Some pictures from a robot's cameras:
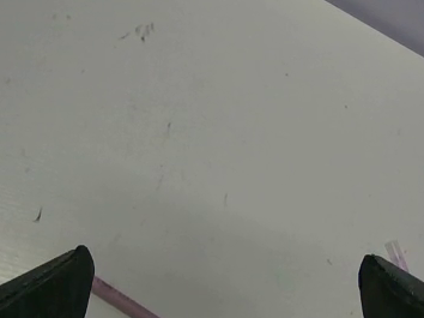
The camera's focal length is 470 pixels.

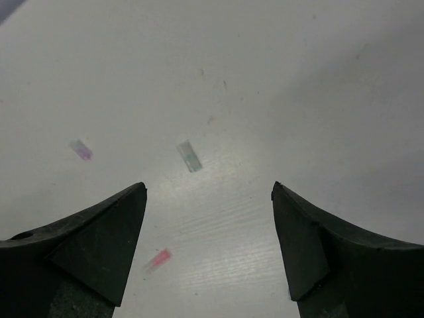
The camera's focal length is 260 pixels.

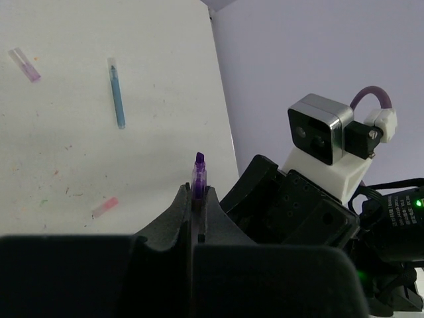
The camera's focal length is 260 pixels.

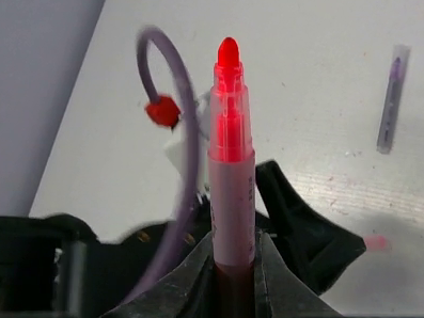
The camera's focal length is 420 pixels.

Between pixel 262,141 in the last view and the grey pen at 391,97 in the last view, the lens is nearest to the grey pen at 391,97 in the last view.
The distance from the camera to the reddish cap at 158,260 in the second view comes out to 35.7 cm.
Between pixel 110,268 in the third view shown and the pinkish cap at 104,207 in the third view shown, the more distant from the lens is the pinkish cap at 104,207 in the third view shown.
